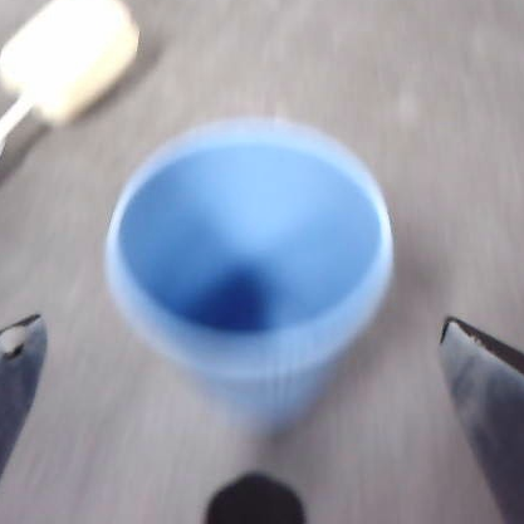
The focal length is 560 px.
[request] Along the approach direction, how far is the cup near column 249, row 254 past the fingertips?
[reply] 8.5 centimetres
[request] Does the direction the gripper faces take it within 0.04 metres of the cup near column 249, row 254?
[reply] yes
